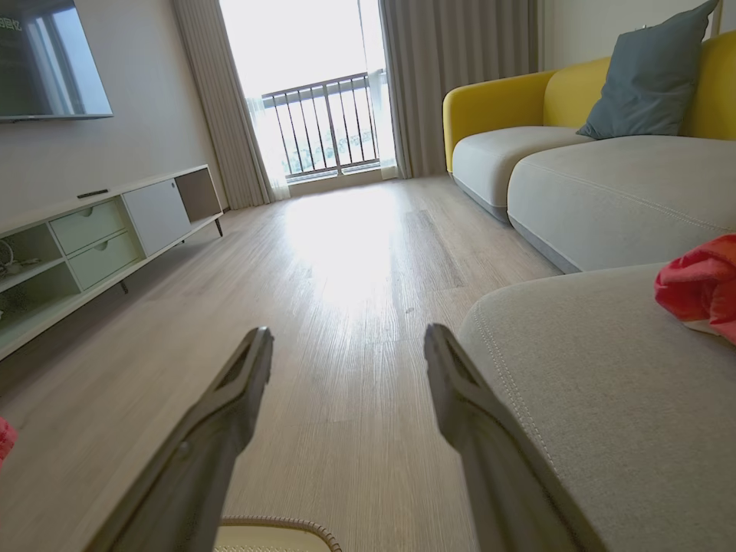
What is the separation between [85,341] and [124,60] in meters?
1.806

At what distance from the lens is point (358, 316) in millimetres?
1247

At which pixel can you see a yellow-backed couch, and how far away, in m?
[544,107], 2.401 m

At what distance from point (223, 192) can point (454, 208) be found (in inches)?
86.51

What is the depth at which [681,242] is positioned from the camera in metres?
0.676

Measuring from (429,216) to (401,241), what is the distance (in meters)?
0.377

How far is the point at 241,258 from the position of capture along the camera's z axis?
2.043 meters

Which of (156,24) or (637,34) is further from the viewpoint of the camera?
(156,24)

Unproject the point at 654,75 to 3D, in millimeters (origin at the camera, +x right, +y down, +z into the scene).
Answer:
(981, -687, 1313)

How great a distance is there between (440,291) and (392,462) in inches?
27.27

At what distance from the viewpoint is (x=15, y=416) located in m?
1.016

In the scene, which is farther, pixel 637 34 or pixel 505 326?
pixel 637 34

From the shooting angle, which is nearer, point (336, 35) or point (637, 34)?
point (637, 34)

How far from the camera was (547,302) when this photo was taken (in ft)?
1.511

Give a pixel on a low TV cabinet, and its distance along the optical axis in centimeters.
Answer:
(69, 245), 131.2 centimeters

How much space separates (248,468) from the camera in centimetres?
74.0

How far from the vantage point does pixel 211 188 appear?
240.5cm

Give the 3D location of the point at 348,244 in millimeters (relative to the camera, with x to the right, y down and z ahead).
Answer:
(-101, -163, 1949)

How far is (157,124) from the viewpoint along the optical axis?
2.457 meters
